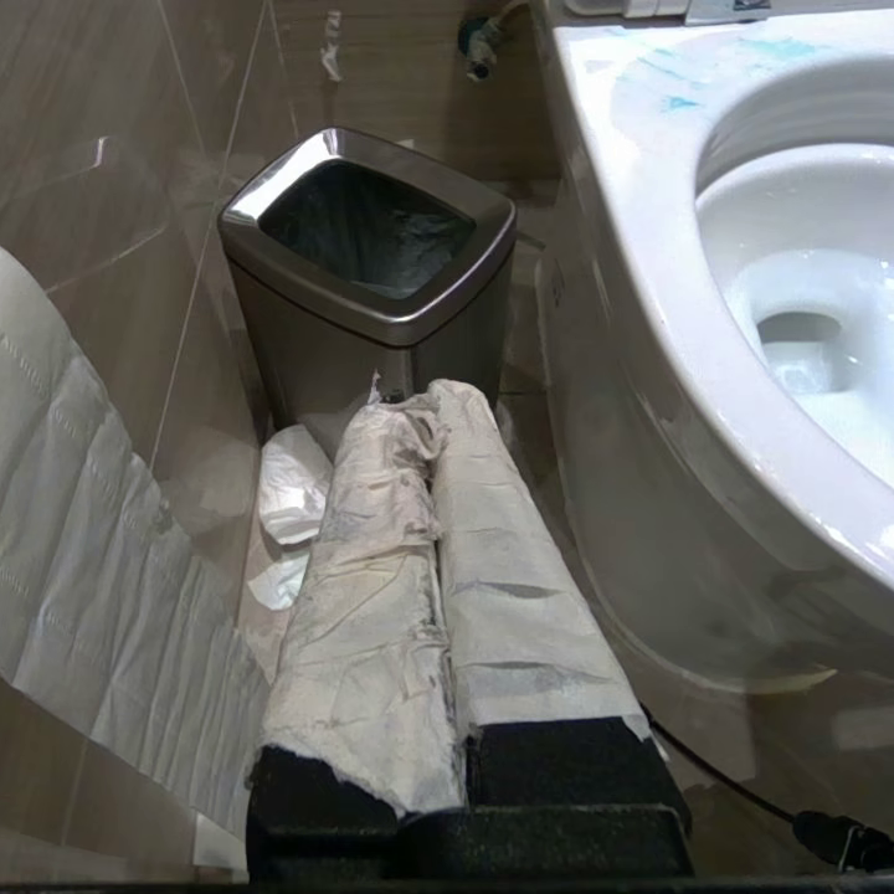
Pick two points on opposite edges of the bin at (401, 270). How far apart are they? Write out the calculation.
True span ≈ 23.9 cm
Edges: (245, 317), (512, 237)
Span in the image = √((512 - 245)² + (317 - 237)²) = 279 px
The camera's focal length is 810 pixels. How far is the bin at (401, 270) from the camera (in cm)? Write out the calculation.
Depth = focal length · true span / span in the image = 810 · 23.9 / 279 = 69.4 cm
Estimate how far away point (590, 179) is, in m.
0.499
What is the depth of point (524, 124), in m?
1.049
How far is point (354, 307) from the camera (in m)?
0.612
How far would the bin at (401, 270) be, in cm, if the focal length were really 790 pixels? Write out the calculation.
Depth = focal length · true span / span in the image = 790 · 23.9 / 279 = 67.7 cm
